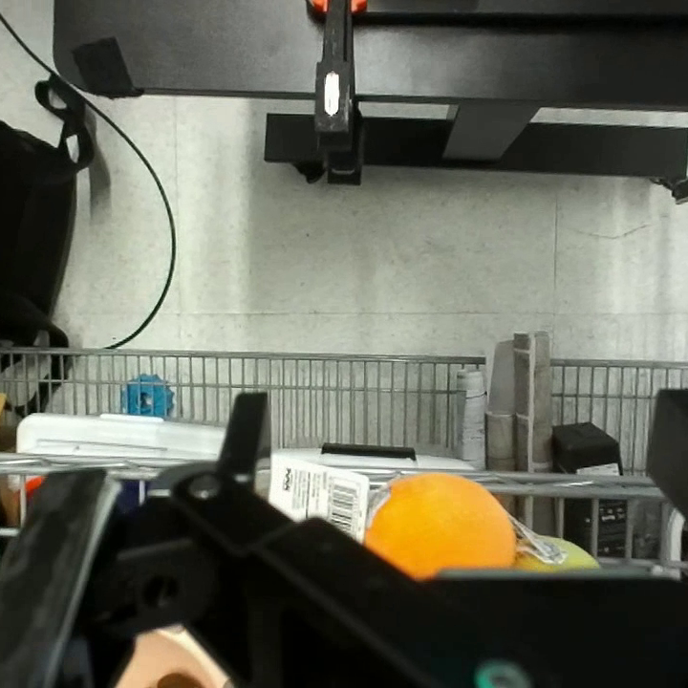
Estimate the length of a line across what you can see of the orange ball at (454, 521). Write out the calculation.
Physical size: about 7.7 cm
Edges: (365, 533), (508, 514)
Size in the image = sqrt((508 - 365)^2 + (533 - 514)^2) = 144 px
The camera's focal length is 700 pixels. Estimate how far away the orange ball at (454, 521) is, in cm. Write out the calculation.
Distance from the camera = focal length * physical size / size in the image = 700 * 7.7 / 144 = 37.4 cm
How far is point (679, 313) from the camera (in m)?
1.090
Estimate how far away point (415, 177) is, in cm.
111.1
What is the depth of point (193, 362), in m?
1.146
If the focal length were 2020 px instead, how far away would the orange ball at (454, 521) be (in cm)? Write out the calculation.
Distance from the camera = focal length * physical size / size in the image = 2020 * 7.7 / 144 = 108.0 cm
